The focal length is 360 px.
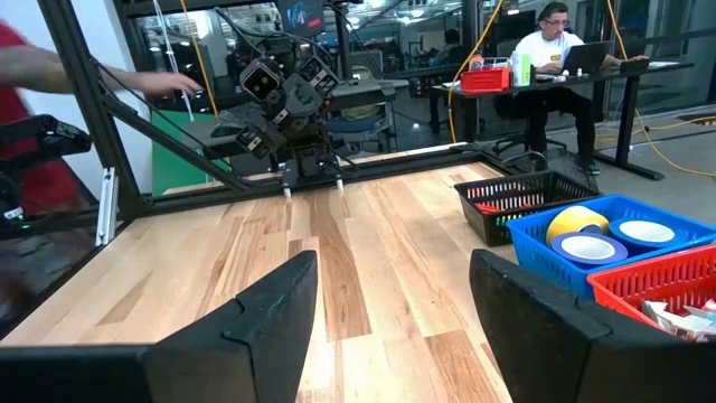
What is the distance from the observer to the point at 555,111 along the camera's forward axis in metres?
2.635

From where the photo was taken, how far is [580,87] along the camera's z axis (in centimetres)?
285.7

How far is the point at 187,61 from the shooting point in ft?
9.732

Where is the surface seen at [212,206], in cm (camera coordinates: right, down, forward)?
(-30.8, 0.6, 72.7)

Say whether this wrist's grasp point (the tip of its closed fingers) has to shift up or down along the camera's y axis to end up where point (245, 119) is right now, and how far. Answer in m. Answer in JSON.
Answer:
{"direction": "up", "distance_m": 0.152}

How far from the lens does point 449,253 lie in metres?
0.457

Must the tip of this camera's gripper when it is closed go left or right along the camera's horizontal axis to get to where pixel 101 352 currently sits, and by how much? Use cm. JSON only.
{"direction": "left", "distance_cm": 3.7}

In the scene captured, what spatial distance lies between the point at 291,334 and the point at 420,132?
11.840ft

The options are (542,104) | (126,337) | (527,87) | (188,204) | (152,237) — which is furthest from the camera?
(542,104)

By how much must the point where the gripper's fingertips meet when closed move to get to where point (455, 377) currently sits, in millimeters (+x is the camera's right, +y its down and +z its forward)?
(61, 119, 174)

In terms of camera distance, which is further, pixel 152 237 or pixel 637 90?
pixel 637 90

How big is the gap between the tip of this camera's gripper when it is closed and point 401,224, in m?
0.442

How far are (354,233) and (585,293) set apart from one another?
0.313m

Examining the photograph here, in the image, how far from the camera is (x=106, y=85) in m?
0.627

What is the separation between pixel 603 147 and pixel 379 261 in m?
3.658

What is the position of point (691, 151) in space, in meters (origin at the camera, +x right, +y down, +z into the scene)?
(2.775, -0.440, 3.035)

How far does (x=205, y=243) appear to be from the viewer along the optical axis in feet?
1.868

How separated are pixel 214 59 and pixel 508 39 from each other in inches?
102.44

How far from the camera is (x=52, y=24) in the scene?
1.824 feet

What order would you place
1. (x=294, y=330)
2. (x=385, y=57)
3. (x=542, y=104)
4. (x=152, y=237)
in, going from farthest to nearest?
(x=385, y=57) → (x=542, y=104) → (x=152, y=237) → (x=294, y=330)

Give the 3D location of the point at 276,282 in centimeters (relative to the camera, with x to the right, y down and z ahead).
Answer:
(-2.0, 1.8, 8.2)

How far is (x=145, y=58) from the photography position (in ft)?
9.705

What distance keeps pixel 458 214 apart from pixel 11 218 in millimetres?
834

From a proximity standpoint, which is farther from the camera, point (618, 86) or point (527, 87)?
point (618, 86)

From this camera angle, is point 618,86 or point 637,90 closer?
point 637,90

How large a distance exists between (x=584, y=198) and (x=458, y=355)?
0.285 m

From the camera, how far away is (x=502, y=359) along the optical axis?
0.087 meters
